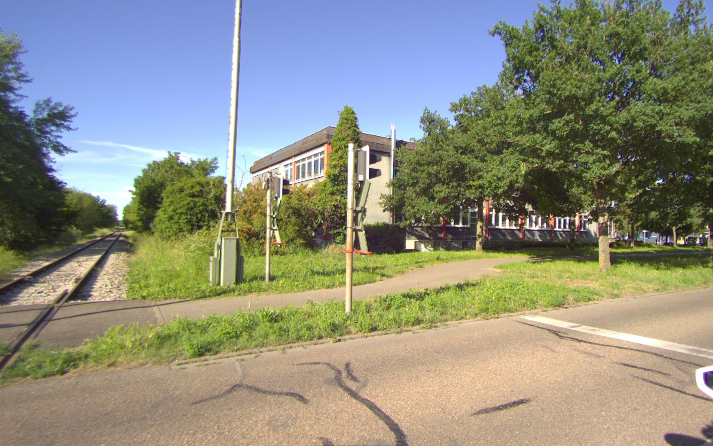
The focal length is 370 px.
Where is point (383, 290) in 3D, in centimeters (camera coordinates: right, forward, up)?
(61, 931, -158)

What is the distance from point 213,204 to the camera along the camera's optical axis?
21168 mm

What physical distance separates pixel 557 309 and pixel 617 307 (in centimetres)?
158

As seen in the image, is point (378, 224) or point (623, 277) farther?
point (378, 224)

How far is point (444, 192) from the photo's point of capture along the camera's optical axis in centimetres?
2145

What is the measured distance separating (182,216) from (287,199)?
663 cm

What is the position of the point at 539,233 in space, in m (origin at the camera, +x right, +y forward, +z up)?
(20.88, 42.29, -0.88)

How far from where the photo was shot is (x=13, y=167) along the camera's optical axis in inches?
994

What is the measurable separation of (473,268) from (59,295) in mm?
12708

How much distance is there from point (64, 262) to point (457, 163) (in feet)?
63.2

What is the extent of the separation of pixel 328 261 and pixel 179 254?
534 cm

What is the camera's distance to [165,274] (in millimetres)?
8431

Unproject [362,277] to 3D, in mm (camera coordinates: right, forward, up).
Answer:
(114, 10913, -1479)

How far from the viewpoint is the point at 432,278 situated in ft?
37.2

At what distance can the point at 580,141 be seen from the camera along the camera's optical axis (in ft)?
43.2

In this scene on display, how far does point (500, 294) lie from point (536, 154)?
7683 millimetres

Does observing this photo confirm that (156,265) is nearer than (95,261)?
Yes

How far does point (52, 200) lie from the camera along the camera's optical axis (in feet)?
113

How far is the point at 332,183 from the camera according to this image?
19.3 metres

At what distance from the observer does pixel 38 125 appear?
3102cm

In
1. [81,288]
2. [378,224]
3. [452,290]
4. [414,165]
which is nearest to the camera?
[452,290]

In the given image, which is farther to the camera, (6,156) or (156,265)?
(6,156)

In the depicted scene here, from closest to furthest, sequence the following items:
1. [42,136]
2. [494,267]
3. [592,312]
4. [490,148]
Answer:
[592,312]
[494,267]
[490,148]
[42,136]
